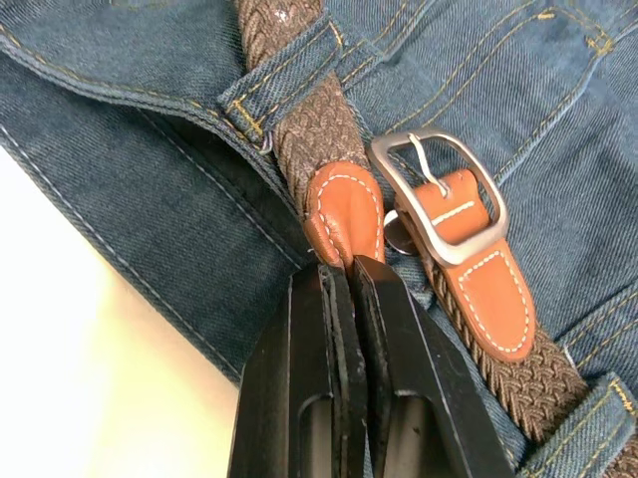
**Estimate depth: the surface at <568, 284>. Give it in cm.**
Looks like 12.4 cm.

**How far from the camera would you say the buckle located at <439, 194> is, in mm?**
Depth: 111 mm.

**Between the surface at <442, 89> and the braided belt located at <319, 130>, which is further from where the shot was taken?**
The surface at <442, 89> sits farther back.

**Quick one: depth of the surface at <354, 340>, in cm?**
It's about 6.6 cm away.

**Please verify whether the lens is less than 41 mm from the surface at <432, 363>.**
No.

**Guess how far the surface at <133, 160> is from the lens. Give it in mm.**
Its depth is about 105 mm.

